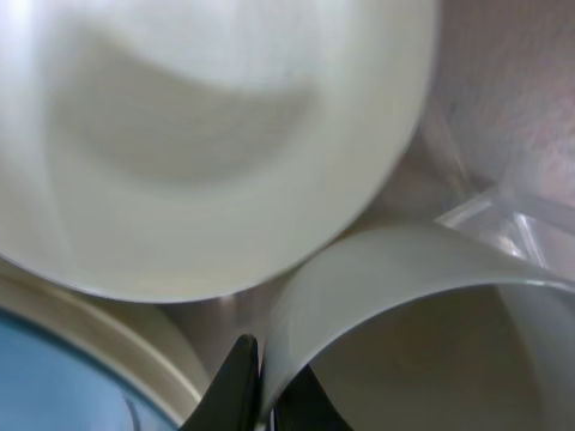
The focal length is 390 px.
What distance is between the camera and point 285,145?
133mm

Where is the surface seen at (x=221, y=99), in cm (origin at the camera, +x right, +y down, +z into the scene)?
(-2.2, -3.9, 12.9)

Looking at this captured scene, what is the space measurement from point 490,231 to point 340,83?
10.0 centimetres

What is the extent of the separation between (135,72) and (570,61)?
15.9cm

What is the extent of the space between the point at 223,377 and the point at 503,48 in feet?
0.493

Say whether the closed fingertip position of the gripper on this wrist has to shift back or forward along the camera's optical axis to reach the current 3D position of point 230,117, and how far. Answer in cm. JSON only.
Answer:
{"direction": "forward", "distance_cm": 3.6}

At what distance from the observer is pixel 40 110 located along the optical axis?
12.1 centimetres

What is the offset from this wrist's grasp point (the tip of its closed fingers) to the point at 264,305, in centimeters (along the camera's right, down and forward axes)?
(-0.4, 0.3, 6.4)

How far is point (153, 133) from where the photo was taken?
0.129 meters

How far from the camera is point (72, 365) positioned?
15.4 centimetres

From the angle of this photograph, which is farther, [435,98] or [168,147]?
[435,98]

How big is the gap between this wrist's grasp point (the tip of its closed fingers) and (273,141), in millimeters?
70

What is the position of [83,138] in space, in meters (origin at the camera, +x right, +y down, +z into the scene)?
(-0.067, -0.025, 0.124)

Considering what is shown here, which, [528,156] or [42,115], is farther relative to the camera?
[528,156]

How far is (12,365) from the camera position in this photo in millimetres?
153

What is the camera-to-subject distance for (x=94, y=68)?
0.121 metres

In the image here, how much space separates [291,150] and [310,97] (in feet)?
0.060

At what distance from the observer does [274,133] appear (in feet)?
0.435

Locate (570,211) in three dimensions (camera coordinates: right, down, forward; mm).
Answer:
(125, -2, 176)

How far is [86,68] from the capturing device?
0.396ft

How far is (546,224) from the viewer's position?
0.177m

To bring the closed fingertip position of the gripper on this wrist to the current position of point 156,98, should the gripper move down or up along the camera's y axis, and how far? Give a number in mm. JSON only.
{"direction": "up", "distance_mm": 73}

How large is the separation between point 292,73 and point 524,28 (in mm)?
89

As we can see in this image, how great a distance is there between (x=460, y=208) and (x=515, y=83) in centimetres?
5.3
